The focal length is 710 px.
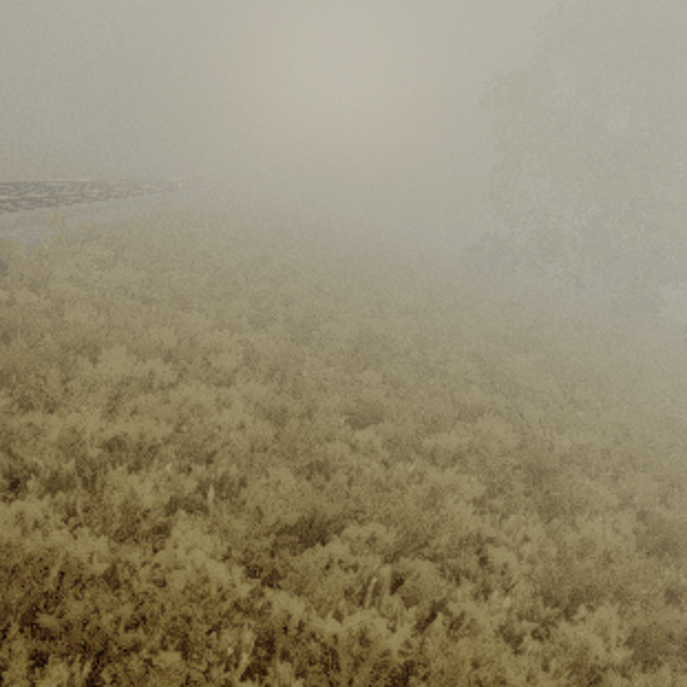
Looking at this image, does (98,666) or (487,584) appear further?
(487,584)

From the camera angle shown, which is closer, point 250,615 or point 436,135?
point 250,615

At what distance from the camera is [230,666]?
4279 mm

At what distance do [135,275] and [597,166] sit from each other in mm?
27902

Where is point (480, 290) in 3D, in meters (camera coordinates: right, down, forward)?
(5.58, -2.16, 28.75)

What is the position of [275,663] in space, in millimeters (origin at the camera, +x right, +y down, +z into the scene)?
(-430, 2018, 4485)

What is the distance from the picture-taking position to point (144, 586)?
4.45 meters

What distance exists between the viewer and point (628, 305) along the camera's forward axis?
34723 millimetres

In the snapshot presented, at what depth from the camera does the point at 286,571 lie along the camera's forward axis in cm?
582

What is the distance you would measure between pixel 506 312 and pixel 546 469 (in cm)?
1589

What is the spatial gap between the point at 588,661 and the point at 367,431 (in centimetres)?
369

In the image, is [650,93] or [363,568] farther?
[650,93]

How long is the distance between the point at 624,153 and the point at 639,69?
13.3 ft

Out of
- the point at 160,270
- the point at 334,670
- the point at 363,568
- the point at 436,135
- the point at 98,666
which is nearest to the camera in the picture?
the point at 98,666

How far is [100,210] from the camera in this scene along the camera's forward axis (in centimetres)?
2316

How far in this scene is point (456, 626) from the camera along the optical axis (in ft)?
18.9

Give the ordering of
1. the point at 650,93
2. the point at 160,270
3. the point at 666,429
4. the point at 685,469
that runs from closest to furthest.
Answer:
the point at 685,469, the point at 666,429, the point at 160,270, the point at 650,93

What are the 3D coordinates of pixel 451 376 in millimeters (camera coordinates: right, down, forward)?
(1890, 574, 12322)

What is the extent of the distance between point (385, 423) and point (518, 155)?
3351cm

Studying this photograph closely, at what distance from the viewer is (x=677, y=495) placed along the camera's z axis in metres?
9.63

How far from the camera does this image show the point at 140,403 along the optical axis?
786 centimetres

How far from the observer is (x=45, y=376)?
26.0ft
